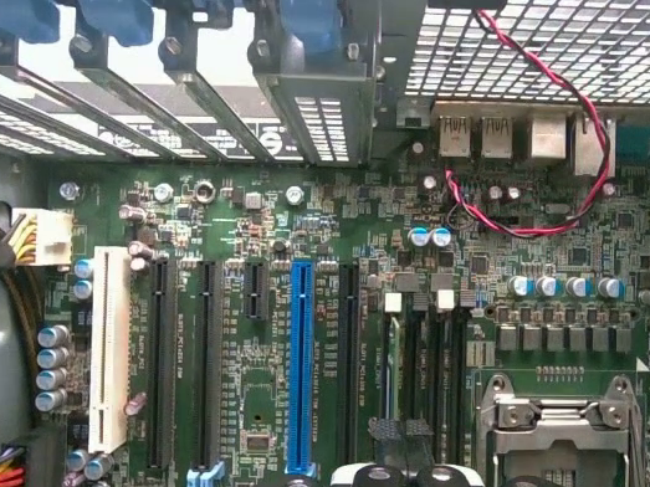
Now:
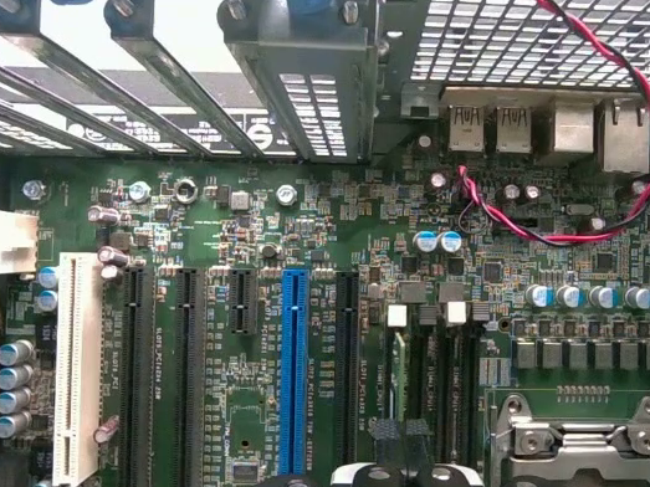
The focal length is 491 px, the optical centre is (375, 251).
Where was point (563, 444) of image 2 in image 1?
[541, 417]
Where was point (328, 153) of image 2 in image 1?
[332, 158]
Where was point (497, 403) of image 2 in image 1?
[483, 381]
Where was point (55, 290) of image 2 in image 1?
[89, 280]
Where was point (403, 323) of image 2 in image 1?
[398, 309]
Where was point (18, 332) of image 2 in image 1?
[55, 318]
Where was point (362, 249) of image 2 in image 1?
[362, 243]
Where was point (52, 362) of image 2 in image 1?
[86, 344]
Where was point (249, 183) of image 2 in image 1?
[261, 185]
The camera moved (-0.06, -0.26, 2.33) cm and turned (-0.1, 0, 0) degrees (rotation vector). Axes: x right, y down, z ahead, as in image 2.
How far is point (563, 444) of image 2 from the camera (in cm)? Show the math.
In image 1: (541, 417)
Lens distortion: small
With the camera's turn undone = (541, 417) rotated by (0.1, 0, 0) degrees = (541, 416)
Parallax in y = 416 − 444 = -28 px
Pixels from centre = 416 − 251 = 165 px
Depth = (focal length × move down − pixels from centre × move ahead) / parallax = (491 × (-0.26) − 165 × 2.33) / (-28) = (-127.66 − 384.45) / (-28) = -512.11 / (-28) = 18.3 cm
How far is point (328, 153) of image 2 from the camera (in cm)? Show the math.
In image 1: (332, 158)
Lens distortion: small
With the camera's turn undone = (332, 158) rotated by (0.1, 0, 0) degrees = (332, 157)
Parallax in x = 332 − 328 = 4 px, too small to triangulate
Depth by eye ≈ 17.9 cm
